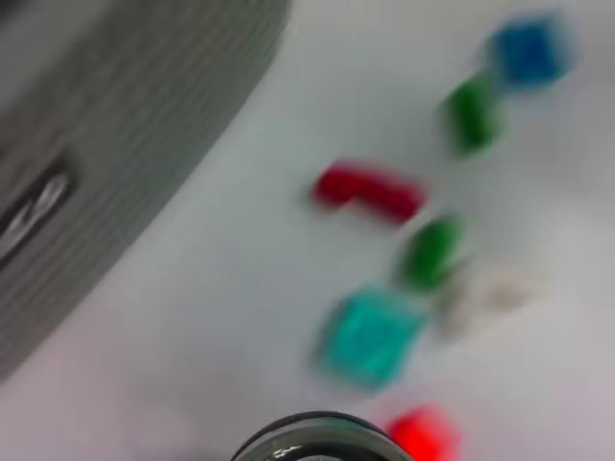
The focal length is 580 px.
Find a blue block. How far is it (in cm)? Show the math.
Pixel: (377, 328)
Opposite edges: (349, 379), (394, 293)
Size in pixels = √((394 - 349)² + (379 - 293)²) = 97 px
True size ≈ 4.4 cm
Distance = focal length × true size / size in pixels = 580 × 4.4 / 97 = 26.3 cm
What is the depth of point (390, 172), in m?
0.285
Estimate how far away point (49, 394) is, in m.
0.234
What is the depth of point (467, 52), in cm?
30.9
